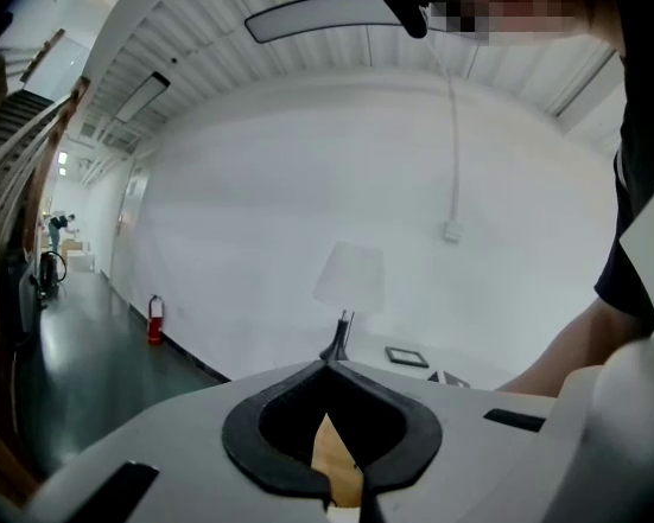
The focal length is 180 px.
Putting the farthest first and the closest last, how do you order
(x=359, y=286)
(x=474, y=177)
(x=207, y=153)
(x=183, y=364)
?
(x=207, y=153) → (x=183, y=364) → (x=474, y=177) → (x=359, y=286)

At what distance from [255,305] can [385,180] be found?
1.023m

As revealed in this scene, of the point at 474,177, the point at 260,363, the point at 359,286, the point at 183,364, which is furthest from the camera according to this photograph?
the point at 183,364

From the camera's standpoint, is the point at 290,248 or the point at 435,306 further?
the point at 290,248

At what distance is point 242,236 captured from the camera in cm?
109.3

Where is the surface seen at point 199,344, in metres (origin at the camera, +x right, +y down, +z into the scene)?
(-0.984, 0.633, 1.130)

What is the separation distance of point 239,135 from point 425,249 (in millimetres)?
1564

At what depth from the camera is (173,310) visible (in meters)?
1.237

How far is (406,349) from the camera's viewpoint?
706mm

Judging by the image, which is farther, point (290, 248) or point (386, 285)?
point (290, 248)

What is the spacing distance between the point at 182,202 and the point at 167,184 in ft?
1.525

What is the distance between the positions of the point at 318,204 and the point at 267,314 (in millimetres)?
701

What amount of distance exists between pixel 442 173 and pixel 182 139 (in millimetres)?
2466

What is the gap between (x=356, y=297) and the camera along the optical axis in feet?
1.412

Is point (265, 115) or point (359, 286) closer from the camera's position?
point (359, 286)

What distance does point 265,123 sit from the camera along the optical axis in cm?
114.7

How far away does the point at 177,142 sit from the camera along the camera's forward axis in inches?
58.60

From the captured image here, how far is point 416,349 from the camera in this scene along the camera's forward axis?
722 mm

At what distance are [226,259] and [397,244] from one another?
105.5 cm

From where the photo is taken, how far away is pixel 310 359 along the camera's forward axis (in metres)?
0.495

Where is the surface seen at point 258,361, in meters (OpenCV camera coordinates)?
(-0.434, 0.627, 0.993)

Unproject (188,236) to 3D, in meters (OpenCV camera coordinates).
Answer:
(-1.126, -0.219, 1.245)

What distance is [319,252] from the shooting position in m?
0.955
